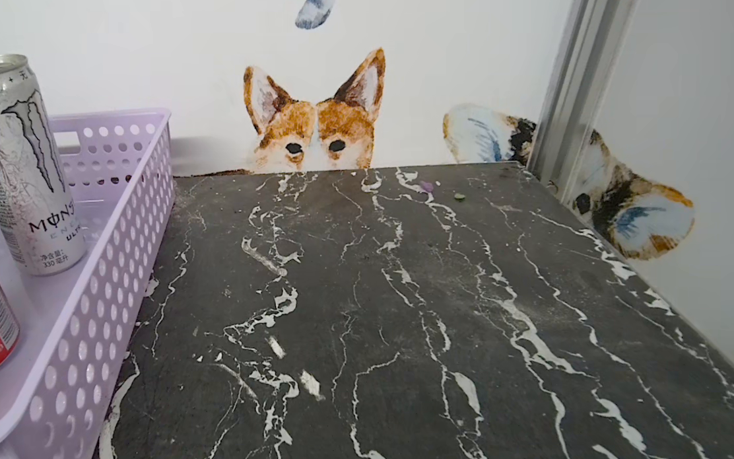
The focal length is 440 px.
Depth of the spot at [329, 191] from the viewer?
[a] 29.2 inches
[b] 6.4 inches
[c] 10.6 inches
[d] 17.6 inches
d
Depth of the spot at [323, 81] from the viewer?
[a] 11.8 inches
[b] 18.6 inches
b
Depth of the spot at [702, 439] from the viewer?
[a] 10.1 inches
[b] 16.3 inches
a
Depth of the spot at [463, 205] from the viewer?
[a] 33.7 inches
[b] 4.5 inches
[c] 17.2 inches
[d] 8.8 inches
c
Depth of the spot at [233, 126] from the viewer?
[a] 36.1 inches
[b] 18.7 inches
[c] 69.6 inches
b
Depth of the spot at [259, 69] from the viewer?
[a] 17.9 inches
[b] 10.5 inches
a
